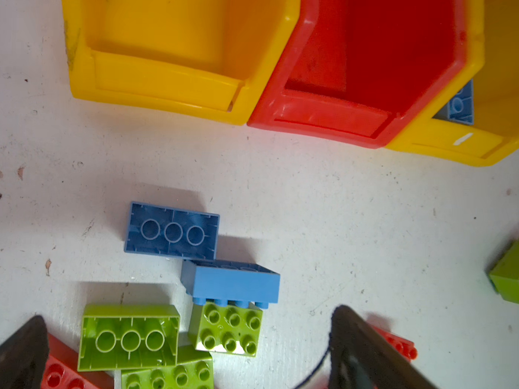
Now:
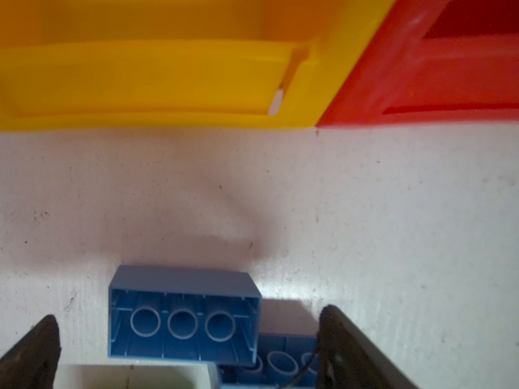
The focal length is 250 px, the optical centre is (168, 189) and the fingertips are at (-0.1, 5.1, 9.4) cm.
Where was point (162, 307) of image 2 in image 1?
[161, 220]
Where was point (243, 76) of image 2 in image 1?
[217, 90]
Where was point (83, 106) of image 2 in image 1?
[137, 91]
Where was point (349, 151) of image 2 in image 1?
[263, 150]
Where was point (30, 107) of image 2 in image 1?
[108, 85]
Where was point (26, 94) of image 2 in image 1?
[110, 78]
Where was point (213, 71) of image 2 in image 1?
[205, 85]
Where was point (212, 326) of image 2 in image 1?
[190, 235]
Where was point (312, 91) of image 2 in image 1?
[245, 102]
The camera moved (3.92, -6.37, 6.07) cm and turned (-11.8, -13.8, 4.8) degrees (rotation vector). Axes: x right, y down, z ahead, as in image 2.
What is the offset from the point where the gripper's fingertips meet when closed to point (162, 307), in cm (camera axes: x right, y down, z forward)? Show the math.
In image 1: (161, 220)
Lens distortion: small
Corrected for the turn = (161, 220) rotated by (11.8, 13.8, -4.8) degrees = (223, 166)
Disparity in y = 166 - 307 = -141 px
Pixels from centre = 166 - 189 = -23 px
Depth = (focal length * move down - pixels from centre * move ahead) / disparity = (250 * (-6.37) - (-23) * 6.07) / (-141) = (-1592.5 - (-139.61)) / (-141) = -1452.89 / (-141) = 10.3 cm
Right of the camera: about -0.2 cm
Down from the camera: about 4.6 cm
From the fingertips = (right, down, depth) - fingertips = (-0.2, 4.6, 10.3) - (-0.1, 5.1, 9.4) = (-0.1, -0.5, 0.9) cm
Between the fingers? maybe
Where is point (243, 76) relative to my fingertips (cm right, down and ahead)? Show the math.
In image 1: (217, 90)
Lens distortion: small, but non-square pixels can throw off triangulation
Depth: about 7.5 cm
Right of the camera: about 2.2 cm
Down from the camera: about -3.2 cm
From the fingertips = (right, down, depth) - fingertips = (2.2, -3.2, 7.5) - (-0.1, 5.1, 9.4) = (2.3, -8.3, -1.9) cm
Between the fingers? no
